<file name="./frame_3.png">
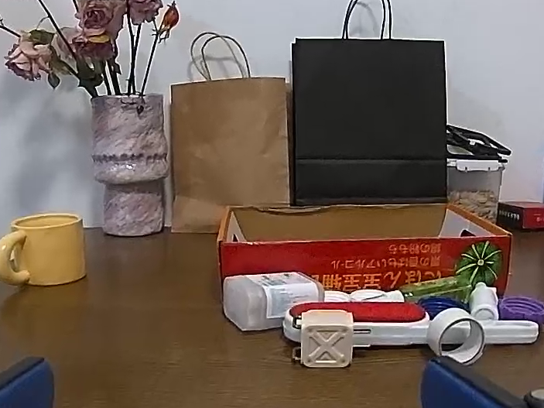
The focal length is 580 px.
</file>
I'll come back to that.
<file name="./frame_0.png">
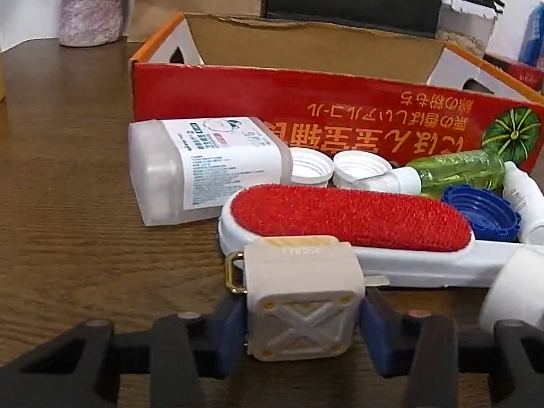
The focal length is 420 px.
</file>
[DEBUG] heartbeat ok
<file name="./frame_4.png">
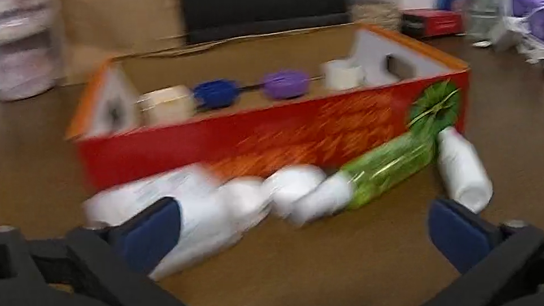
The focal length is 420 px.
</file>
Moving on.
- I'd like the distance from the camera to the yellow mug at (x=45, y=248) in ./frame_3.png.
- 69.0 cm.
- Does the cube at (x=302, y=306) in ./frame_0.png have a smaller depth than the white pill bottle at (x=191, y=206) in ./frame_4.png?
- Yes.
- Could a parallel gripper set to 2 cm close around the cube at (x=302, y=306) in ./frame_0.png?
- No.
